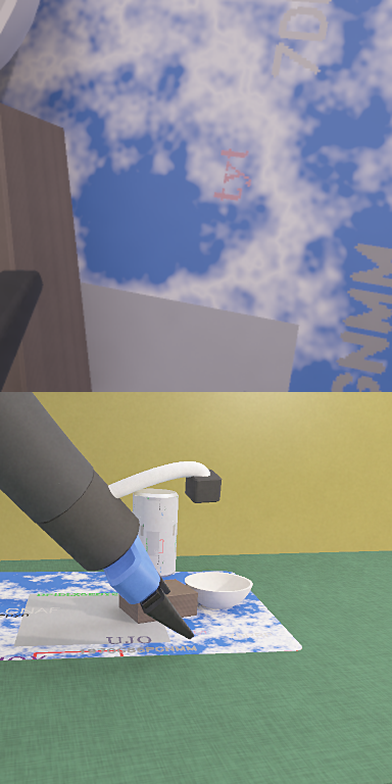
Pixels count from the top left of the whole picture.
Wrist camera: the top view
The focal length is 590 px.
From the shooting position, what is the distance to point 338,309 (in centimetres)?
14.7

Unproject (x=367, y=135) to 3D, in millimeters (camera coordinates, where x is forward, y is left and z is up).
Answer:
(149, -45, 16)

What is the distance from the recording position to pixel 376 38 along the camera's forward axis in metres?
0.15

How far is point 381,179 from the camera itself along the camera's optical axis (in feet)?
0.48

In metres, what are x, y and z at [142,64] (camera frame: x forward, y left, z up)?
(0.173, 0.014, 0.037)

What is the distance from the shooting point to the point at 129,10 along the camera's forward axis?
177mm

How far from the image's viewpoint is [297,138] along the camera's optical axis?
0.15m

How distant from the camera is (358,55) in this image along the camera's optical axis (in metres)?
0.15

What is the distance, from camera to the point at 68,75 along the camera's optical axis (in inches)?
7.12

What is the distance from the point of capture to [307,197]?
0.15 metres

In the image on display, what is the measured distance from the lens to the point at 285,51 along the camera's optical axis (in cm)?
15.9
